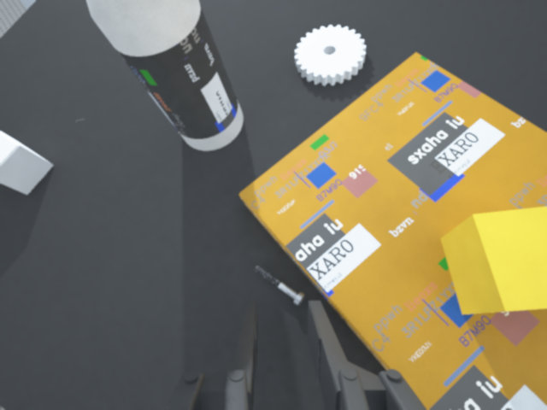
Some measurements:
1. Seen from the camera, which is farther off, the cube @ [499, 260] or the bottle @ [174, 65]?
bottle
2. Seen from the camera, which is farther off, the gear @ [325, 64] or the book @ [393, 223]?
gear
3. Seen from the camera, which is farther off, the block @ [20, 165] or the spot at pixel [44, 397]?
block @ [20, 165]
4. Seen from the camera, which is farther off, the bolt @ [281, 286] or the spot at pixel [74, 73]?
spot at pixel [74, 73]
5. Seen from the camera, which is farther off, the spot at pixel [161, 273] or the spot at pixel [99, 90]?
spot at pixel [99, 90]
